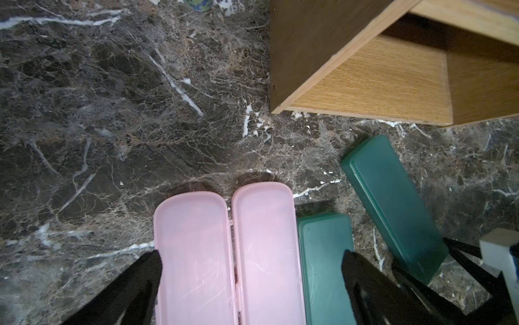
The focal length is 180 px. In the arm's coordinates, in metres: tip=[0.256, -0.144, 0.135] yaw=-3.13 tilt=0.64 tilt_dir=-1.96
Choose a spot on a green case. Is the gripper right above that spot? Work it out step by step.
Green case: at (373, 169)
Spot straight below the gripper: (227, 219)
Gap right in the picture ≈ 0.194 m
Gap up in the picture ≈ 0.052 m
Picture right, in the arm's axes = (cos(yaw), sin(yaw)) = (cos(-3.13), sin(-3.13)) = (-1.000, -0.012)
Picture up, in the arm's axes = (-sin(yaw), cos(yaw)) = (0.012, -1.000)
Move = gap right × picture right + gap up × picture up = 0.194 × (-1.000, -0.012) + 0.052 × (0.012, -1.000) = (-0.193, -0.054) m
Target = tip + move = (0.256, -0.144) + (-0.193, -0.054) = (0.063, -0.198) m
Distance to move = √((-0.193)² + (-0.054)²) = 0.200 m
Lined up (within 0.02 m)? 0.200 ≥ 0.02, so no
